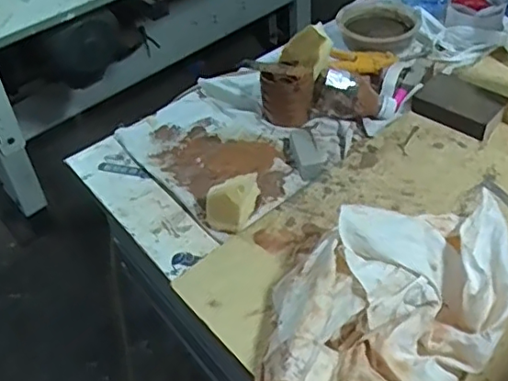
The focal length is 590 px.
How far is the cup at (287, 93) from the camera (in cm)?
78.0
